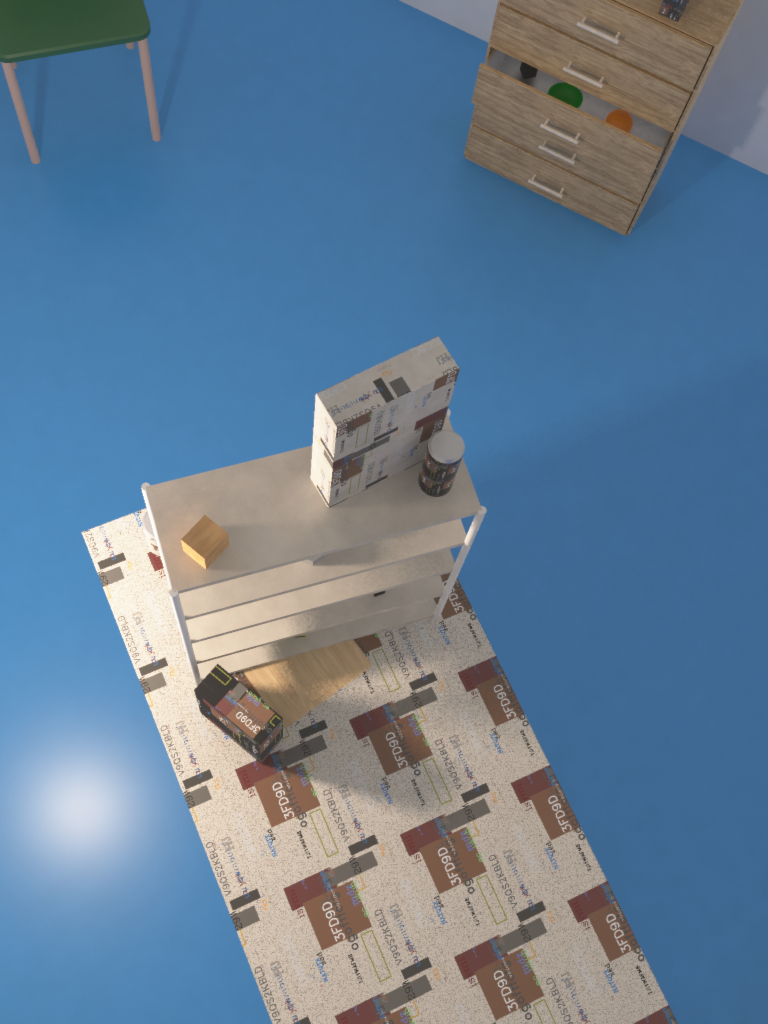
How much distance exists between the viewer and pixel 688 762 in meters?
3.098

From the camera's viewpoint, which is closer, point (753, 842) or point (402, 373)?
point (402, 373)

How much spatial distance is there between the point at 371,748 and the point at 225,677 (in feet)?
1.113

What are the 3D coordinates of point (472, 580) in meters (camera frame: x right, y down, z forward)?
(0.245, 0.190, 3.236)

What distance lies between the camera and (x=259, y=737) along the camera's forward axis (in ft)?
6.529

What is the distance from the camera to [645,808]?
9.984ft

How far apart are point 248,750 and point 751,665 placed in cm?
165.7

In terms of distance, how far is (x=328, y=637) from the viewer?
2248mm

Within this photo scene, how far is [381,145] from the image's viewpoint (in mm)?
3757

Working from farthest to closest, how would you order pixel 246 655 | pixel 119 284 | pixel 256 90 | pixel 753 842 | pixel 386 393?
pixel 256 90 > pixel 119 284 > pixel 753 842 > pixel 246 655 > pixel 386 393

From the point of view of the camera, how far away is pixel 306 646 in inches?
88.10

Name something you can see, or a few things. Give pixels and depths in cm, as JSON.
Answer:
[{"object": "block", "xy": [205, 541], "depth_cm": 166.7}]

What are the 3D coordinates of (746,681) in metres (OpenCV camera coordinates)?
(0.991, 0.464, 3.194)

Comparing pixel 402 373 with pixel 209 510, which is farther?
pixel 209 510

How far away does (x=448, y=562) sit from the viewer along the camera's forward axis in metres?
2.031

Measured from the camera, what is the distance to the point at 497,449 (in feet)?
11.125

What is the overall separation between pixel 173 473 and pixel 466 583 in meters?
0.876

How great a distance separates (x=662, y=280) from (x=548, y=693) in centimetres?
138.7
